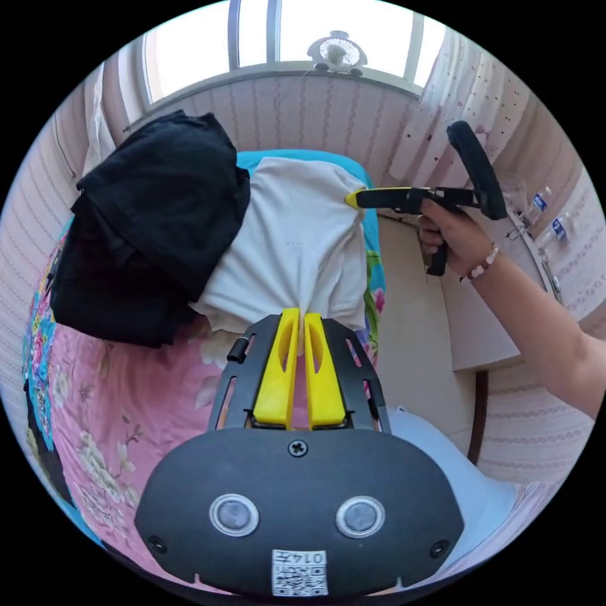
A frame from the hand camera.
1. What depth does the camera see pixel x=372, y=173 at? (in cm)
110.5 centimeters
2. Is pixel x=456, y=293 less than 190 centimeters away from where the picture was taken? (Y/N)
Y
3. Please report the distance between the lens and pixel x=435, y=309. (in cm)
113.4 centimeters
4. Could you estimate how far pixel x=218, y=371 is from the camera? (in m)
0.224 meters
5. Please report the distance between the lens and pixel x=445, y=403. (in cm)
91.6 centimeters
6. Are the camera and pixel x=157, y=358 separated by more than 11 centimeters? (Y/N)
Y
